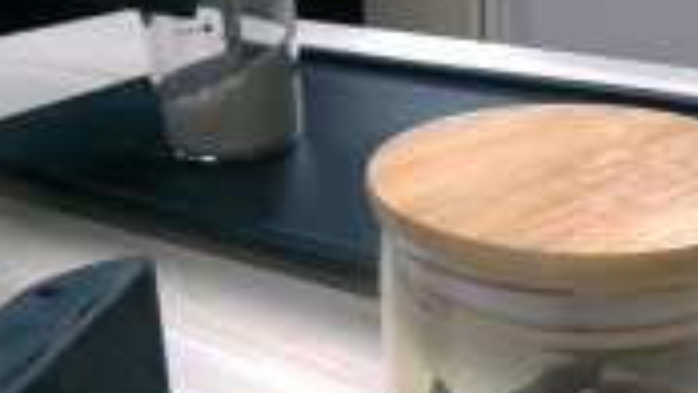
camera distance difference the point at (687, 74) vs the point at (575, 286) - 38.5 centimeters
straight-line distance the point at (615, 14) to the point at (667, 50) - 12.7 centimeters
the point at (667, 50)/the point at (363, 150) farther from lens - the point at (667, 50)
d(the point at (575, 286), the point at (615, 198)) - 1.9 centimeters
measured distance the point at (687, 74) to the point at (363, 150) - 23.7 centimeters
more remote of the point at (615, 14) and the point at (615, 198) - the point at (615, 14)
